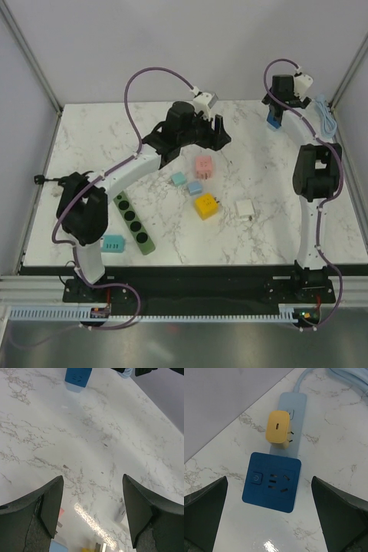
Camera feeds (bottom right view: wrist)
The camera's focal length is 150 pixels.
claw tip to the pale blue socket strip located at [299, 406] distance:
0.15 metres
axial distance tip to the yellow plug located at [278, 428]:
0.07 metres
the yellow plug located at [278, 428] left/right of gripper:
Right
